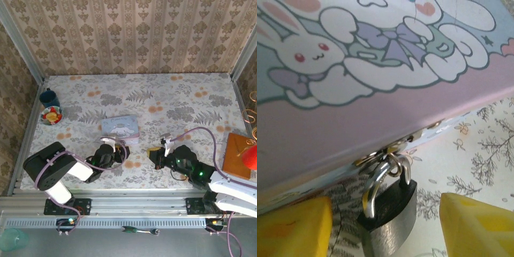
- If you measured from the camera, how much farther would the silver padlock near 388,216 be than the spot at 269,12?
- That's about 3.4 cm.
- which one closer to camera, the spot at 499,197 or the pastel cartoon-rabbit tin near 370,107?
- It looks like the pastel cartoon-rabbit tin near 370,107 is nearer.
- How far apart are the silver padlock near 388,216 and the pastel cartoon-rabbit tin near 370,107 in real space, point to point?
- Close to 5.5 cm.
